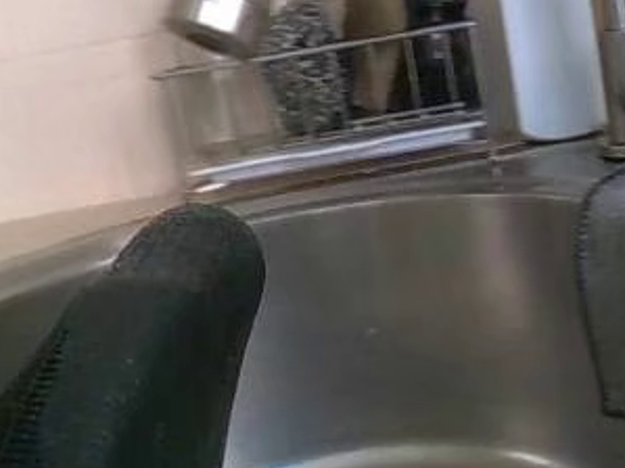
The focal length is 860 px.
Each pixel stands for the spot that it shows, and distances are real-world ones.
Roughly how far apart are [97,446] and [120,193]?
60.0 centimetres

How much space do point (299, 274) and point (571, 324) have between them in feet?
0.56

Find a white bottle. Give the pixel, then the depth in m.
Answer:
(550,36), 0.520 m

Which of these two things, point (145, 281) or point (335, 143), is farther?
point (335, 143)

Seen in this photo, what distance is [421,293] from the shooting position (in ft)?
1.71

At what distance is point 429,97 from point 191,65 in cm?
16.2

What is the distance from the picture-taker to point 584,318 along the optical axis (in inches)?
17.06

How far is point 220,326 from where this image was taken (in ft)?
0.30

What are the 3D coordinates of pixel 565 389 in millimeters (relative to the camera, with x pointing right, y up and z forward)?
(140, -87, 468)

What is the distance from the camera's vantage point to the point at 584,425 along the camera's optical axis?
0.46 meters

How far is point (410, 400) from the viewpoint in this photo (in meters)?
0.54

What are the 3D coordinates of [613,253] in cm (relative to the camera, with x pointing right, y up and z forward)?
(14.7, -1.0, 40.5)

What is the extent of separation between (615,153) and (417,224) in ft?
0.41

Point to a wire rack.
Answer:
(314,88)

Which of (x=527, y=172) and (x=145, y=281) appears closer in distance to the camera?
(x=145, y=281)

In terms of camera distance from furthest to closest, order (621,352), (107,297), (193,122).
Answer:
(193,122) > (621,352) > (107,297)

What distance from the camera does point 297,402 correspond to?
1.777ft

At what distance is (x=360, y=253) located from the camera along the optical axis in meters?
0.53

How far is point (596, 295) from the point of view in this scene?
16.66 inches
